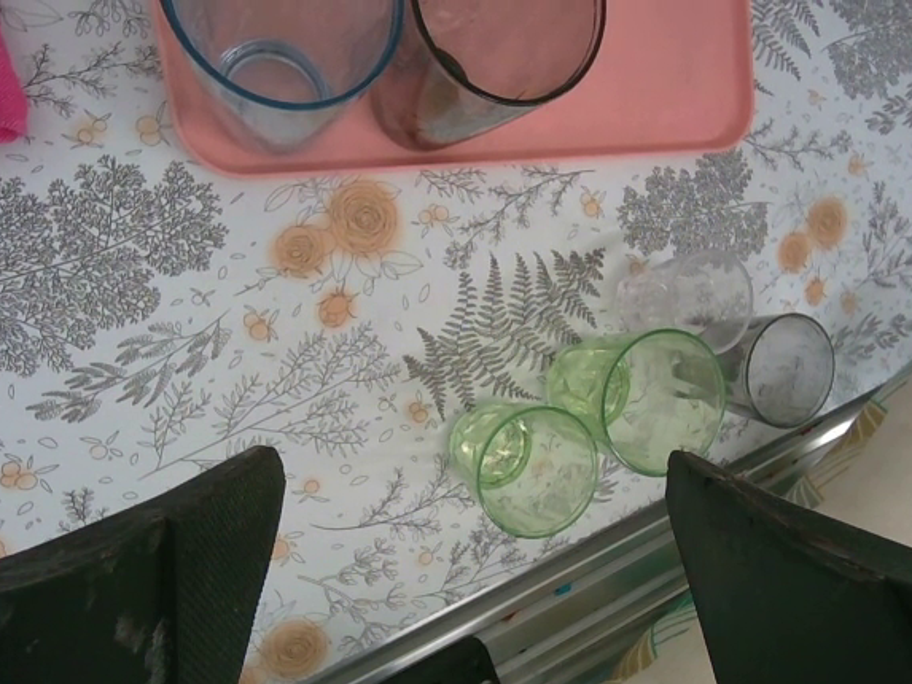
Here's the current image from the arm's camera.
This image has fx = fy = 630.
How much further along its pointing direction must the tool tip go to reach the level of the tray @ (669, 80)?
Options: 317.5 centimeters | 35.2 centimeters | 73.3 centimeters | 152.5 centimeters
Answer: 35.2 centimeters
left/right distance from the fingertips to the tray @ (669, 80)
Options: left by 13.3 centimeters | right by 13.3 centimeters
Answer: right by 13.3 centimeters
